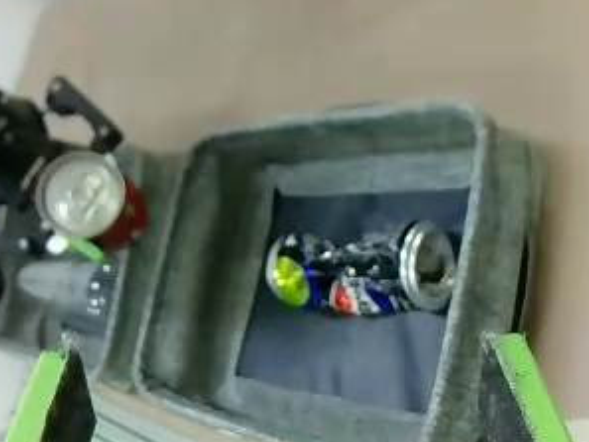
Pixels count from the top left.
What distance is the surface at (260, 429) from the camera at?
0.493 meters
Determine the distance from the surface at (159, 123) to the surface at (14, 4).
1.093 meters
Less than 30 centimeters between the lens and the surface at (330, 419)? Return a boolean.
false
